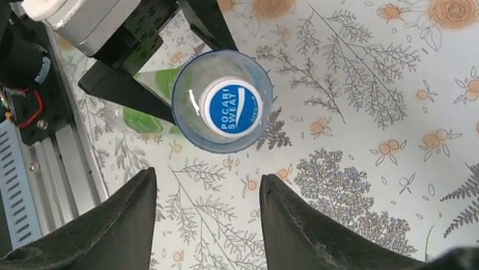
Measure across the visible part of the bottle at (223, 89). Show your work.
Physical size ≈ 6.1 cm
Opposite edges: (210, 150), (232, 51)
Size in pixels = sqrt((232 - 210)^2 + (150 - 51)^2) = 101 px
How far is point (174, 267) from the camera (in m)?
0.38
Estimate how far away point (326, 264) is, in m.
0.07
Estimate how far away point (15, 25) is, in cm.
55.0
